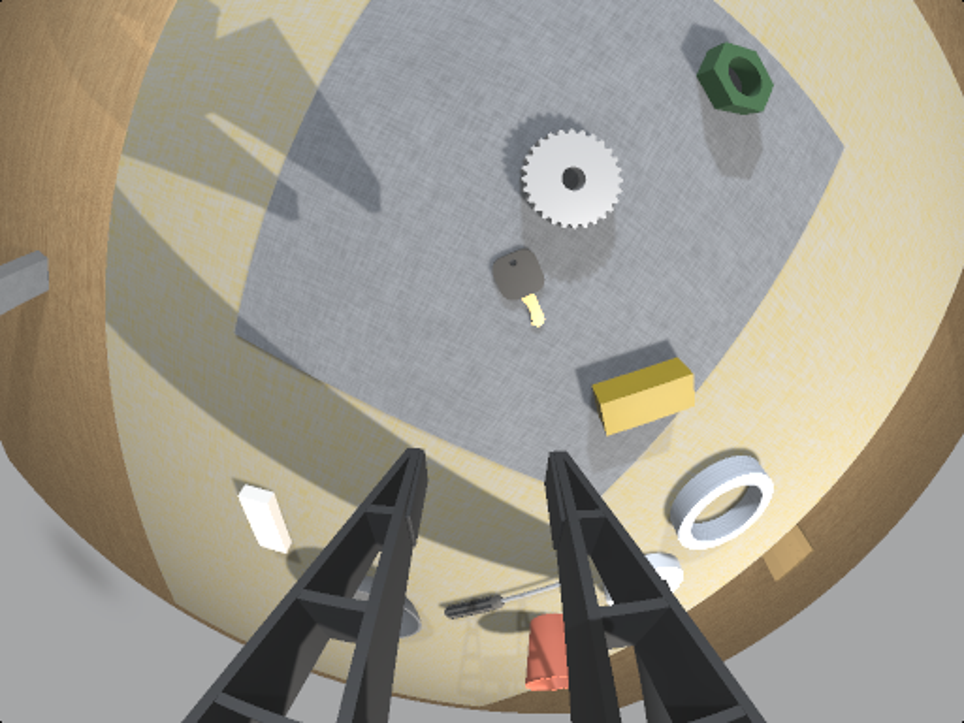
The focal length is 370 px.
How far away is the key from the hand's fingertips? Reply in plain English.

Distance from the fingertips to the key: 11.9 cm.

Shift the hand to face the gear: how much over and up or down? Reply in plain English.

The end effector points straight at the gear after shifting 5.0 cm to the right and 8.4 cm up.

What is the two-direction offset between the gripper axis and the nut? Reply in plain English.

To point right at the nut, I need to shift 14.9 cm to the right and 16.7 cm up.

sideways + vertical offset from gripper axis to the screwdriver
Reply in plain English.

In the wrist camera view, aligning the jaws with the screwdriver takes a move of 0.3 cm to the right and 31.0 cm down.

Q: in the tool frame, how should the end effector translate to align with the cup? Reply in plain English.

Lining up the fingers on the cup means moving them 7.0 cm to the right and 36.2 cm down.

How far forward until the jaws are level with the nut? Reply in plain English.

The along-axis distance from the fingertips to the nut works out to 11.3 cm.

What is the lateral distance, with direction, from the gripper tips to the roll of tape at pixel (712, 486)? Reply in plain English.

The sideways correction needed to align the end effector with the roll of tape is 18.4 cm to the right.

